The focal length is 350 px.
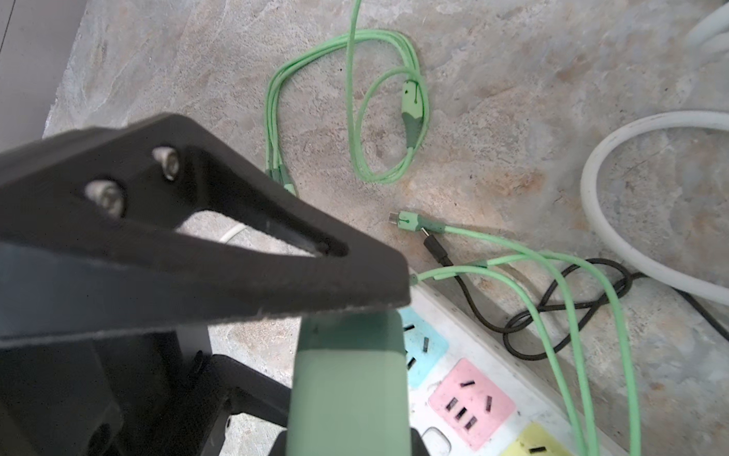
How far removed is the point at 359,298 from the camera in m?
0.075

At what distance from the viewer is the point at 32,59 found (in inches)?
18.98

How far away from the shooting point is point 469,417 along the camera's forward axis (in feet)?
0.607

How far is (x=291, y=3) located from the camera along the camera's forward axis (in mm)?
303

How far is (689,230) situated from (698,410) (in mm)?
81

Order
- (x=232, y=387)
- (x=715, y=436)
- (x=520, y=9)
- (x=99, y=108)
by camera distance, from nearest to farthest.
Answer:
(x=232, y=387)
(x=715, y=436)
(x=520, y=9)
(x=99, y=108)

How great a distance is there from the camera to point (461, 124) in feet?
0.764

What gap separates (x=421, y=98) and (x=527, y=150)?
0.246 feet

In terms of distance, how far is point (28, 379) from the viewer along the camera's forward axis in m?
0.065

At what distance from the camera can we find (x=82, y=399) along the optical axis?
0.259 ft

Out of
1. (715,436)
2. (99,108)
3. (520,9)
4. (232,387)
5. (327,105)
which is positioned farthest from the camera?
(99,108)

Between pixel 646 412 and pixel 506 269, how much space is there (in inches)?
3.67

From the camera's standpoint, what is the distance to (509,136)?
22.0 centimetres

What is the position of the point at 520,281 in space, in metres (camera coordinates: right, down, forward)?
(0.091, 0.031, 0.209)

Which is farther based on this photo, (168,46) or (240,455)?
(168,46)

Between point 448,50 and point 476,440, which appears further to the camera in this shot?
point 448,50

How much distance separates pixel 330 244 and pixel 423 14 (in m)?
0.221

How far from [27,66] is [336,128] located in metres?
0.514

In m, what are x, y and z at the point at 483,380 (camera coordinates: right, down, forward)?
(0.063, 0.076, 0.184)

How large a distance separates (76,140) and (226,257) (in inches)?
1.69

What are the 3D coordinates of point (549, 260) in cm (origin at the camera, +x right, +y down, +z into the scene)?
(10.5, 1.9, 20.4)

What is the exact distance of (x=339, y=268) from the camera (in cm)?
7.8

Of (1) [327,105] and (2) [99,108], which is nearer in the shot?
(1) [327,105]
